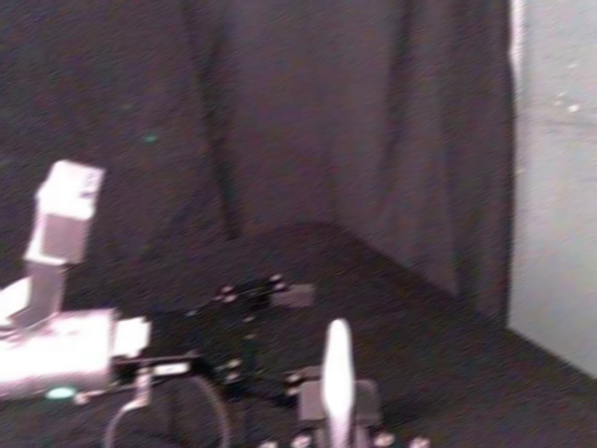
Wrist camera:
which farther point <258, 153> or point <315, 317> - Point <258, 153>.
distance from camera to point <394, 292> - 63.6 centimeters.
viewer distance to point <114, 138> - 72.8 centimeters.
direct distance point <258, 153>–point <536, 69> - 45.7 centimeters.
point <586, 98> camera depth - 71.0 centimeters.
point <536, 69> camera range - 76.9 centimeters.
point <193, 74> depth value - 73.2 centimeters.
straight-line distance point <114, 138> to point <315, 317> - 39.2 centimeters.
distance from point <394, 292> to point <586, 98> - 40.3 centimeters.
